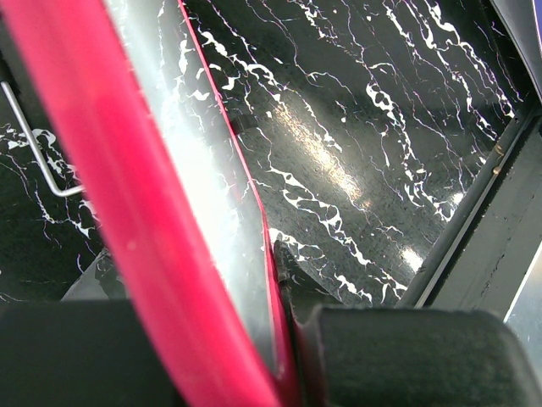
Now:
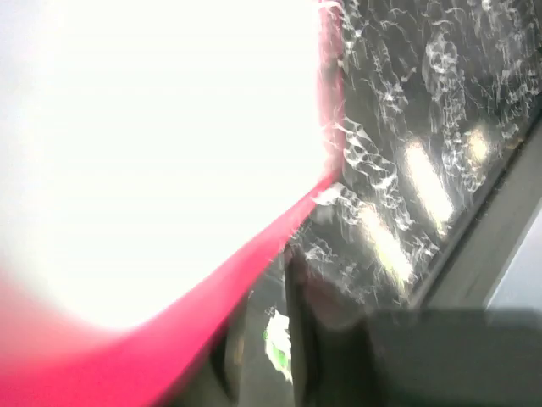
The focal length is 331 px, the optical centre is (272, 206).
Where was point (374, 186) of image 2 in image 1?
[323, 222]
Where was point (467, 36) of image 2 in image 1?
[414, 73]
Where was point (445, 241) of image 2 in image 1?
[422, 274]
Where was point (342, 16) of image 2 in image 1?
[267, 74]
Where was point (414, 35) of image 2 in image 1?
[350, 79]
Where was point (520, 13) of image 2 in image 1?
[475, 44]
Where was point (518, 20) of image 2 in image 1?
[475, 51]
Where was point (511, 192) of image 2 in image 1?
[504, 218]
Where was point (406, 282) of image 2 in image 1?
hidden
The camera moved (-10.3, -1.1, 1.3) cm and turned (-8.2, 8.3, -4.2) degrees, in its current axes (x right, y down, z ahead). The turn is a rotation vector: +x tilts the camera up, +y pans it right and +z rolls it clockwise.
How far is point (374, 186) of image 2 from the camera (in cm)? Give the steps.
In image 1: (323, 222)
Lens distortion: small
With the camera's turn undone = (323, 222) rotated by (8.2, -8.3, 4.2) degrees = (275, 176)
Shift in x = 275 - 374 = -99 px
Pixels from centre = 275 - 272 = 3 px
Depth = (focal length * move right - pixels from centre * move ahead) / shift = (331 * (-10.3) - 3 * 1.3) / (-99) = (-3409.3 - 3.9) / (-99) = -3413.2 / (-99) = 34.5 cm
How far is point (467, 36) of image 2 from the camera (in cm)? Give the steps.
In image 1: (414, 73)
Lens distortion: small
With the camera's turn undone = (414, 73) rotated by (8.2, -8.3, 4.2) degrees = (379, 33)
Shift in x = 379 - 467 = -88 px
Pixels from centre = 379 - 272 = 107 px
Depth = (focal length * move right - pixels from centre * move ahead) / shift = (331 * (-10.3) - 107 * 1.3) / (-88) = (-3409.3 - 139.1) / (-88) = -3548.4 / (-88) = 40.3 cm
